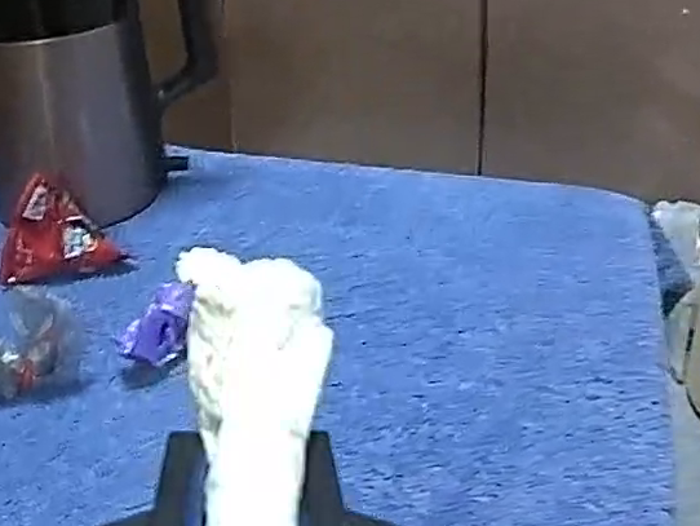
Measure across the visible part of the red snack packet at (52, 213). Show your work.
Actual span ≈ 7.1 cm
Edge pixels: (47, 177), (63, 275)
Apparent span = √((63 − 47)² + (275 − 177)²) = 99 px
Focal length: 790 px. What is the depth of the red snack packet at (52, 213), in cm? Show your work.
Depth = focal length × actual span / apparent span = 790 × 7.1 / 99 = 56.7 cm
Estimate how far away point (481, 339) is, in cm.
46.9
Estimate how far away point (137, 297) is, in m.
0.541
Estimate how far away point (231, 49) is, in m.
1.343
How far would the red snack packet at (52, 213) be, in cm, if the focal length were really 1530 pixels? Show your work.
Depth = focal length × actual span / apparent span = 1530 × 7.1 / 99 = 109.7 cm
